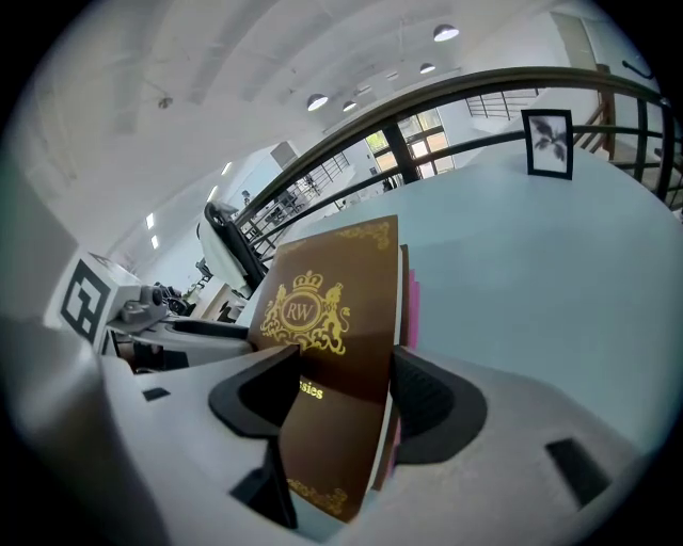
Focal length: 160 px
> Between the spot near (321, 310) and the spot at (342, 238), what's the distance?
~6.4cm
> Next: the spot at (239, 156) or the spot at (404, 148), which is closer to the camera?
The spot at (404, 148)
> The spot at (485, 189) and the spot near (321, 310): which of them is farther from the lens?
The spot at (485, 189)
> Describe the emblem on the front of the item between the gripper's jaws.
It is a gold crest with a crown on top, two animal figures at the sides and the letters RW in the middle.
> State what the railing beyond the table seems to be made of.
The dark railing seems to be made of metal.
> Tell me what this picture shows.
A gripper's jaws are around a brown book with gold decoration at a pale blue table, with a small framed picture, a dark railing and a bright indoor space beyond.
